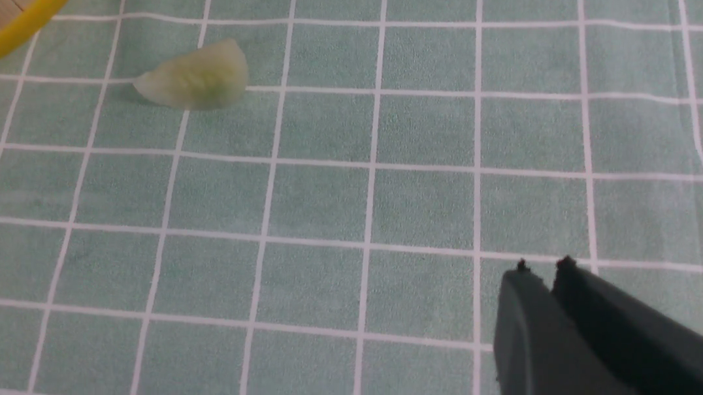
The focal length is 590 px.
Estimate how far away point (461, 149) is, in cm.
28.2
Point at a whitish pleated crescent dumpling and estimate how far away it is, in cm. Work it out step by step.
Location: (200, 80)
Opposite edges: (151, 101), (246, 64)
Span in pixels = sqrt((246 - 151)**2 + (101 - 64)**2) = 102 px
Real span ~ 5.4 cm
Distance from the camera = focal length * real span / span in pixels = 590 * 5.4 / 102 = 31.2 cm
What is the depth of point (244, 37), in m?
0.32
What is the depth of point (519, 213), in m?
0.27
